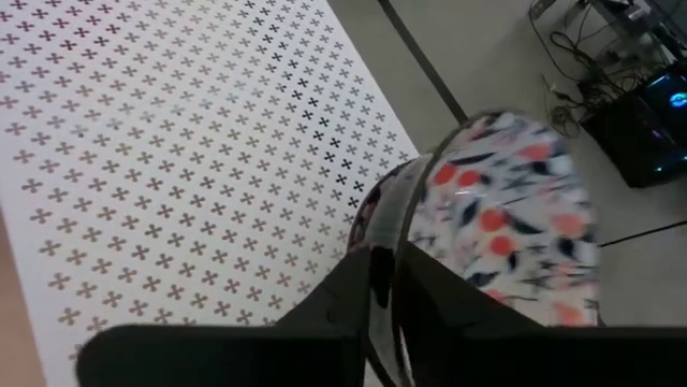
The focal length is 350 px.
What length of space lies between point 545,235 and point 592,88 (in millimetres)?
2373

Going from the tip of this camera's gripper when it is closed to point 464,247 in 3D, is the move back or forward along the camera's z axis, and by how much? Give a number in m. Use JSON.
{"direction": "forward", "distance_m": 0.050}

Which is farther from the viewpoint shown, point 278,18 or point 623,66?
point 623,66

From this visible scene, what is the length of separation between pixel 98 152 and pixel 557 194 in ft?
0.737

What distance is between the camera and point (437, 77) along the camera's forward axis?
1707mm

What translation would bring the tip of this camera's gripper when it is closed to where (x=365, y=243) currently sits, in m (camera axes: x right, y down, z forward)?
(-0.004, -0.003, 0.006)

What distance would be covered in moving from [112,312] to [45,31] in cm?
16.0

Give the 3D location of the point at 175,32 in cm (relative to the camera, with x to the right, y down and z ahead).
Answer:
(-10.7, -10.2, 21.7)

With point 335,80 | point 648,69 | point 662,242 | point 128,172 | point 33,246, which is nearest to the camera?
point 33,246

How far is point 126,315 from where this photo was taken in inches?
5.98

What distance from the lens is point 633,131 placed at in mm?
1661

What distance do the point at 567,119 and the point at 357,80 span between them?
1.967 m

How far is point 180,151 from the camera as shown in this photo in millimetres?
189

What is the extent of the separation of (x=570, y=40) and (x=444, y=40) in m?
0.991

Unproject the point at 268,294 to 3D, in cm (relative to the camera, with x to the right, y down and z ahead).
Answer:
(-3.8, 4.9, 17.4)

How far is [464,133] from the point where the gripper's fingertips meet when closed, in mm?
61

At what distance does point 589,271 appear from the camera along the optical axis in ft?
0.513

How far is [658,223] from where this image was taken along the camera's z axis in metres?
1.676

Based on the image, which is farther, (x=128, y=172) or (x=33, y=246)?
(x=128, y=172)

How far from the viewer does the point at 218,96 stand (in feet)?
0.686

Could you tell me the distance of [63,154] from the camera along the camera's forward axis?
0.556 ft

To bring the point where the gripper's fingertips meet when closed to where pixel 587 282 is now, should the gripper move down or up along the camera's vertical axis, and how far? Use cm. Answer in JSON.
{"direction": "down", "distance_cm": 2.0}

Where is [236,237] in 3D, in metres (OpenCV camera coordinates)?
(-0.056, 0.021, 0.180)

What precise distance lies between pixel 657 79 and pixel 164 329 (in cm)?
215.9

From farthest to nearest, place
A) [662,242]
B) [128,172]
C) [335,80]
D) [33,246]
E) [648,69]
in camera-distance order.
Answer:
[648,69], [662,242], [335,80], [128,172], [33,246]

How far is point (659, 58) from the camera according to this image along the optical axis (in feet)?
6.108

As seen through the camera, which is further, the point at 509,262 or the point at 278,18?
the point at 278,18
